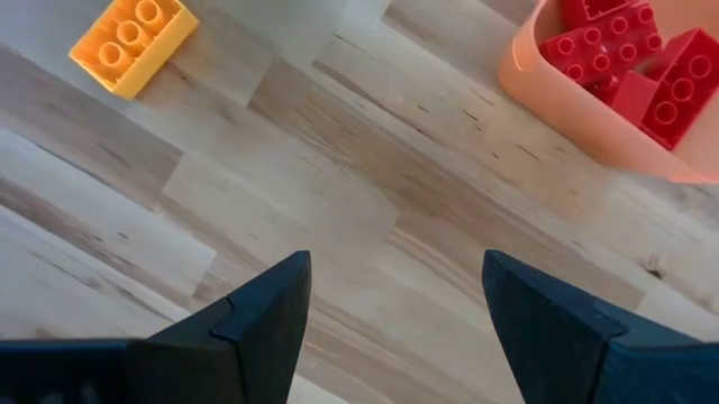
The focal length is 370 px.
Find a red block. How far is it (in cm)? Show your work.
Position in the image: (600, 49)
Endpoints: (593, 23), (614, 74)
Apparent size = √((614 − 593)² + (74 − 23)²) = 55 px
Real size ≈ 3.2 cm
Distance = focal length × real size ÷ apparent size = 370 × 3.2 ÷ 55 = 21.5 cm
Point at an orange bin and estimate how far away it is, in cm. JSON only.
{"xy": [602, 134], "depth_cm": 18.9}
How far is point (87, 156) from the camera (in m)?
0.228
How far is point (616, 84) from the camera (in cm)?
20.4
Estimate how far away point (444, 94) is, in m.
0.232
